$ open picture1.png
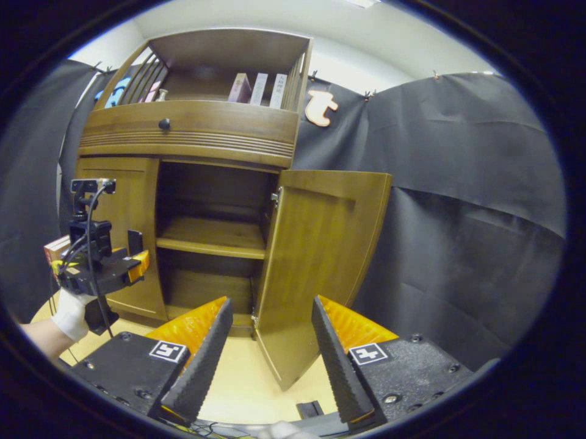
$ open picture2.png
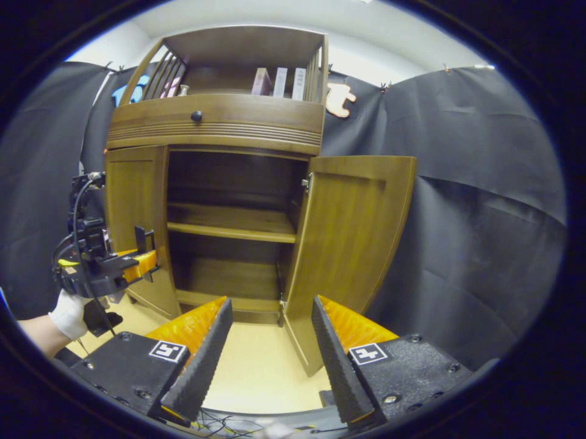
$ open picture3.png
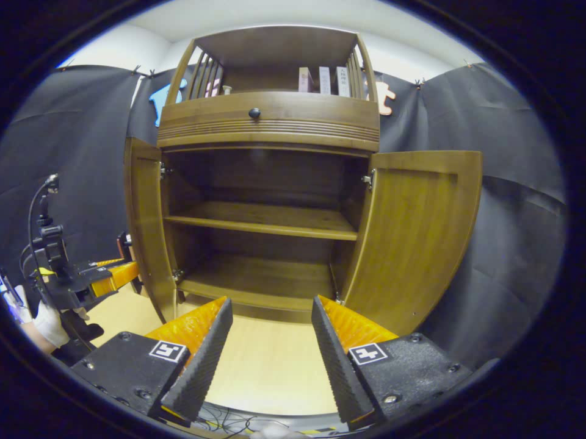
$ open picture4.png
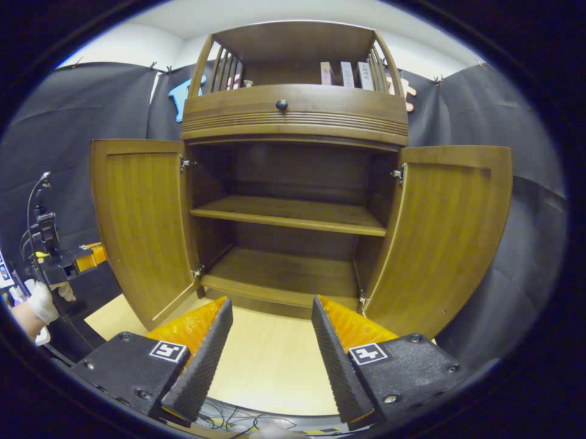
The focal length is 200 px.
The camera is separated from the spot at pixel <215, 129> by 40 cm.
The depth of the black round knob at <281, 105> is 36 cm.
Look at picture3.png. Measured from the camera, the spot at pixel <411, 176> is 26 cm away.
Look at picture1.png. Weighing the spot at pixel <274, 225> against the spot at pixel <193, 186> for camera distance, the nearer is the spot at pixel <274, 225>.
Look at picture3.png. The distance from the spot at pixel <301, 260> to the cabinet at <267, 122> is 67 cm.
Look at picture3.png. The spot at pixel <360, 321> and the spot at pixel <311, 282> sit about 63 cm from each other.
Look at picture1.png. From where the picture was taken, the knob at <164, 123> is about 29 cm away.
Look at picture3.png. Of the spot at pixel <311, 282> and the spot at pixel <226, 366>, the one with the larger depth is the spot at pixel <311, 282>.
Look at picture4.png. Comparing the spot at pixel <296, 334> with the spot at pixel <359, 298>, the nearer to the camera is the spot at pixel <296, 334>.
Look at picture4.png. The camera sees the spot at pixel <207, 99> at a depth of 38 cm.
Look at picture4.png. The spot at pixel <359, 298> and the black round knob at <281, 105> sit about 65 cm from each other.
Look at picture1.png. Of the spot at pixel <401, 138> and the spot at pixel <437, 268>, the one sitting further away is the spot at pixel <401, 138>.
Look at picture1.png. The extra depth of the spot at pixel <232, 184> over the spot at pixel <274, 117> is 38 cm.
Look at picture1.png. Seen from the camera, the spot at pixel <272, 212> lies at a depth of 43 cm.
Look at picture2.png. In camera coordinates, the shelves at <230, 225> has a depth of 49 cm.
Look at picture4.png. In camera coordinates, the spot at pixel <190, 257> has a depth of 53 cm.
